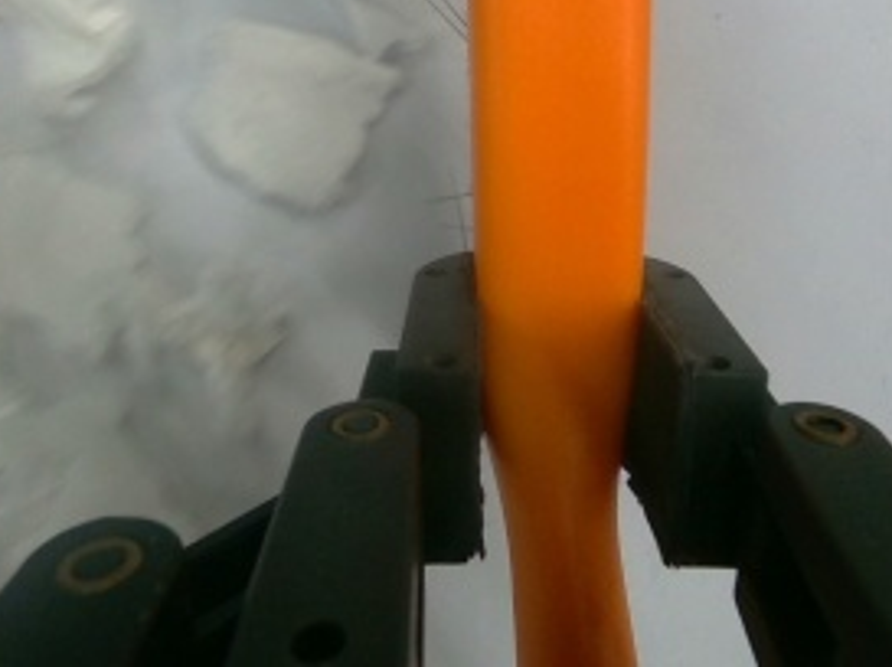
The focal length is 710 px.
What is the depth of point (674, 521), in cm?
7.8
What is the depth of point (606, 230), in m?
0.087
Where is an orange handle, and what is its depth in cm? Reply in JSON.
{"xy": [557, 93], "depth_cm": 8.3}
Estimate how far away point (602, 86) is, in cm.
8.3
